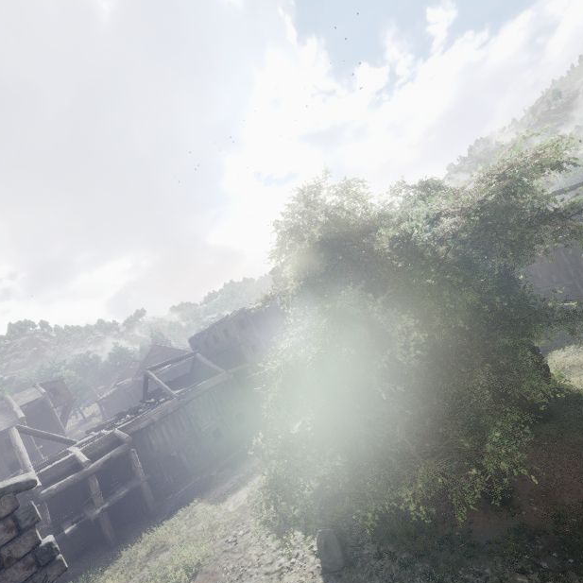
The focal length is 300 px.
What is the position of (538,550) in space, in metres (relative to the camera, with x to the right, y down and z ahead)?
(6.33, 6.67, 7.69)

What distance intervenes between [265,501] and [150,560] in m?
12.1

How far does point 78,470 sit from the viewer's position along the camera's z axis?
18507 millimetres

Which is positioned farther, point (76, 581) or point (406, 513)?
point (76, 581)

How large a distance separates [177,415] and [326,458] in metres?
20.9

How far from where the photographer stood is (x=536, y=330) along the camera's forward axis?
6.76m

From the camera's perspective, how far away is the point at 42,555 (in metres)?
6.24

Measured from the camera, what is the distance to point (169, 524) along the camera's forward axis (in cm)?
1619

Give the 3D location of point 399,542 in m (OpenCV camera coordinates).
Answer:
(3.38, 7.92, 9.41)

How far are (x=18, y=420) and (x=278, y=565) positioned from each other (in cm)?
2897

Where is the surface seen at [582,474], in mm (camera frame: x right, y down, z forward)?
(9033, 5718, 9323)

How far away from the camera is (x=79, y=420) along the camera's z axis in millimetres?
54605

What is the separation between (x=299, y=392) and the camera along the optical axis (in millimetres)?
7353

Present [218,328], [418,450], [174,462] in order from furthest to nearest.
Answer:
[218,328] → [174,462] → [418,450]

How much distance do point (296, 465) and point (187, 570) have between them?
10.6 metres

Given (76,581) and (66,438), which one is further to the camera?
(66,438)

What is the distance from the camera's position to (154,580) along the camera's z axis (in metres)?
12.2

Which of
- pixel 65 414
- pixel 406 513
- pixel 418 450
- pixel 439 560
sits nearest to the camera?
pixel 418 450

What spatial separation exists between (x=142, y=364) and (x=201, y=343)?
1185cm

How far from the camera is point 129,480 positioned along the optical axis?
19.1m

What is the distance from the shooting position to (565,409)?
12477mm

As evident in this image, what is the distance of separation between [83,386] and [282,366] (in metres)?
55.0

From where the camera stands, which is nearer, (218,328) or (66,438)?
(66,438)
